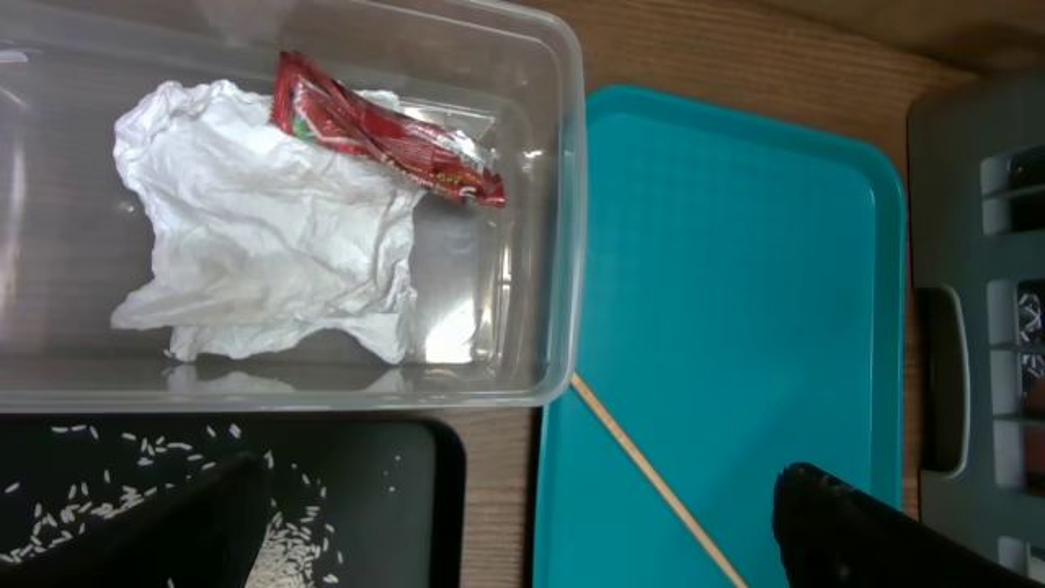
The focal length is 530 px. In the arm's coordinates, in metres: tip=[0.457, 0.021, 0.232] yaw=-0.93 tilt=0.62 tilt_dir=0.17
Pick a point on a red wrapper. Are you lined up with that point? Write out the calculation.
Red wrapper: pixel (320, 113)
Spot straight below the gripper: (411, 393)
Error right in the image ≈ -0.049 m
Error up in the image ≈ 0.146 m
Image right, in the arm's axes = (cos(yaw), sin(yaw)) = (cos(-0.93), sin(-0.93)) = (0.598, -0.802)
Image up, in the arm's axes = (-sin(yaw), cos(yaw)) = (0.802, 0.598)
Move = error right × image right + error up × image up = -0.049 × (0.598, -0.802) + 0.146 × (0.802, 0.598) = (0.088, 0.127) m
Goal = tip + move = (0.457, 0.021) + (0.088, 0.127) = (0.545, 0.148) m
Length of the move = √(0.088² + 0.127²) = 0.155 m
Lined up (within 0.02 m)? 0.155 ≥ 0.02, so no
